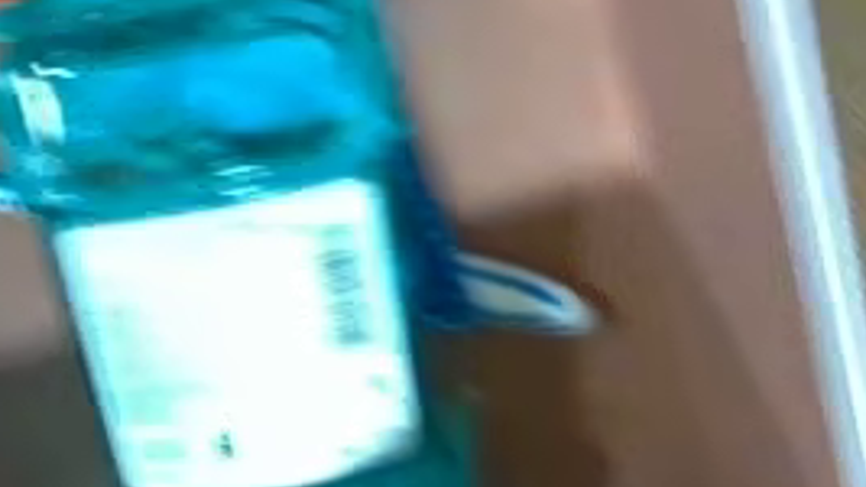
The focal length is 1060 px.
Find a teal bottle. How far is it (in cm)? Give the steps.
Pixel: (183, 102)
Endpoints: (51, 241), (404, 142)
Size in pixels = √((404 - 51)² + (241 - 142)²) = 367 px
Actual size ≈ 6.8 cm
Distance = focal length × actual size / size in pixels = 1060 × 6.8 / 367 = 19.6 cm
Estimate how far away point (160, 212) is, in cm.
19.1
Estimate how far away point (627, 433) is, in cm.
24.8
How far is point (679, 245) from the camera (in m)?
0.230
